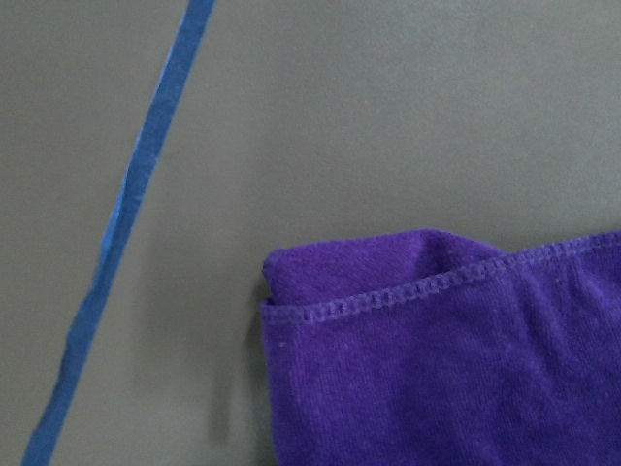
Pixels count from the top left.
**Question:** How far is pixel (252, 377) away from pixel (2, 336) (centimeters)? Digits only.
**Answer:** 9.6

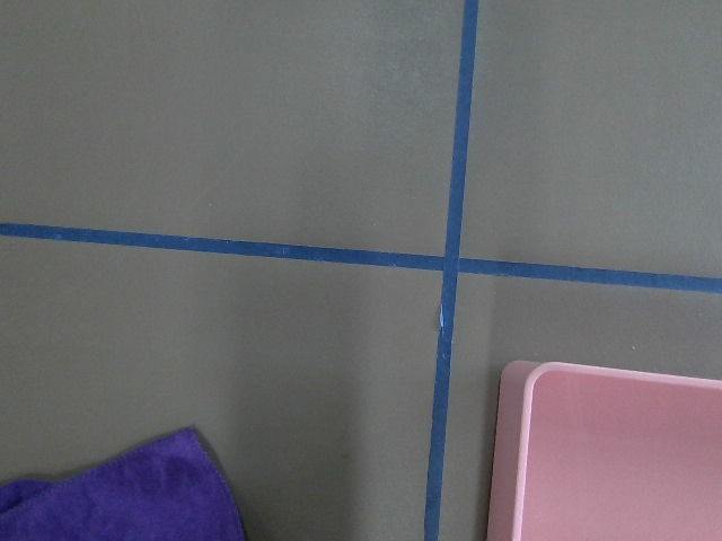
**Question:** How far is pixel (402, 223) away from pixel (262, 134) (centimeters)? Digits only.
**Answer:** 12.3

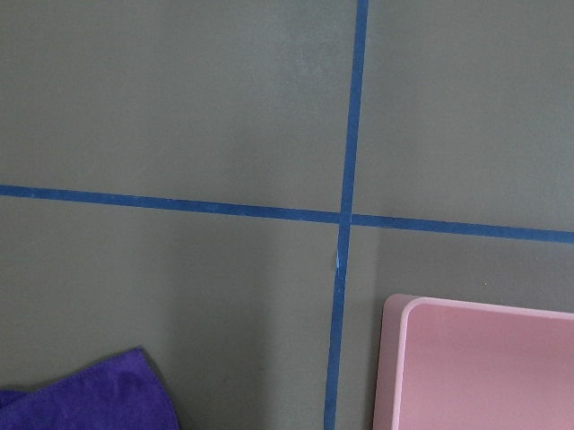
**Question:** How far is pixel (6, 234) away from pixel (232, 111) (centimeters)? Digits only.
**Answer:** 24.0

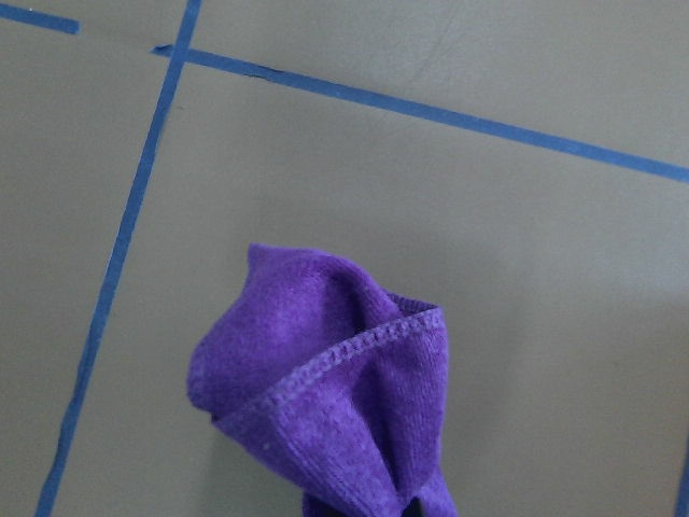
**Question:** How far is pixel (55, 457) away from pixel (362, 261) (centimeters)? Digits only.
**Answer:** 23.3

